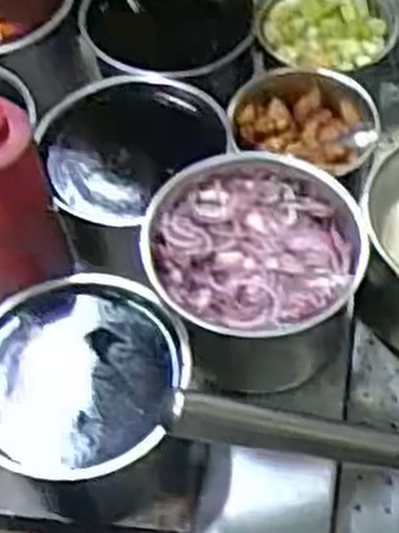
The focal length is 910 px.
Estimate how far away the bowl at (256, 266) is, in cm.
71.3
